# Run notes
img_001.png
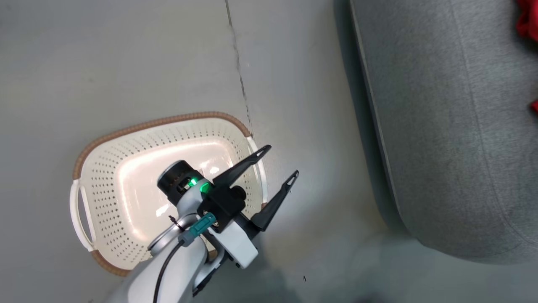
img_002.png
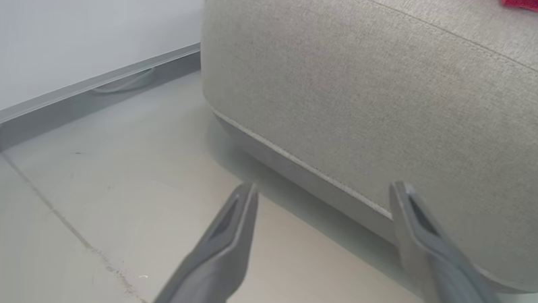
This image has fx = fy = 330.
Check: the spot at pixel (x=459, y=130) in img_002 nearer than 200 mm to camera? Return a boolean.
False
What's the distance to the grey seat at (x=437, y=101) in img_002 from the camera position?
278 mm
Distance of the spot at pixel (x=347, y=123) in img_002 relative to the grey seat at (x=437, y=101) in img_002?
100 mm
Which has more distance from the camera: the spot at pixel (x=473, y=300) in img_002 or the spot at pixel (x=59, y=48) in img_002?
The spot at pixel (x=59, y=48) in img_002
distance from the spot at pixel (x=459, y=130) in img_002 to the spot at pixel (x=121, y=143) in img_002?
505 mm
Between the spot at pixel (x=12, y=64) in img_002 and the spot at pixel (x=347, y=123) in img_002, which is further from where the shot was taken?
The spot at pixel (x=12, y=64) in img_002
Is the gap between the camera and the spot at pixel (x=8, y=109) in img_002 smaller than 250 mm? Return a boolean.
False
